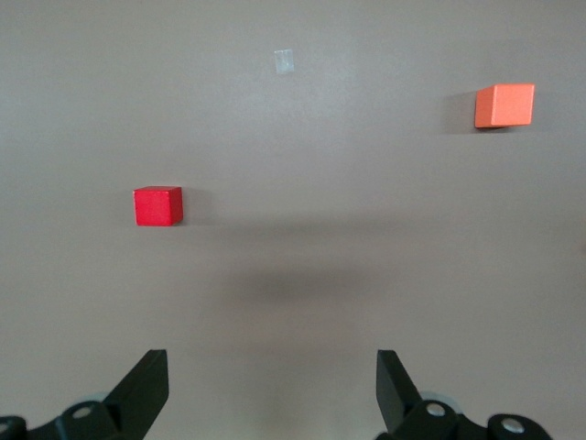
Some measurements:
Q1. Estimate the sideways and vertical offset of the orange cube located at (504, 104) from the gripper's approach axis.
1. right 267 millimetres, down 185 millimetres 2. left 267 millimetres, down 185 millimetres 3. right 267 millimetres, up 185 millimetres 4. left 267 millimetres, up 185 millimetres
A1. 3

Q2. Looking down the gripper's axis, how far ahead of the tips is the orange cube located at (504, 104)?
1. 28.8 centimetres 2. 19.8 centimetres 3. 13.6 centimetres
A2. 1

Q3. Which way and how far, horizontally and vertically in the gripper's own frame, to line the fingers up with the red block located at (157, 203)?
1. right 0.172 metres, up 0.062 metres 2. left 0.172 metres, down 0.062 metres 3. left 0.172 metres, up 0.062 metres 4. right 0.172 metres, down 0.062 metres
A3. 3

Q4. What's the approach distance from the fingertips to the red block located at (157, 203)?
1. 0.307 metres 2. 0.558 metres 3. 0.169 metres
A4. 1

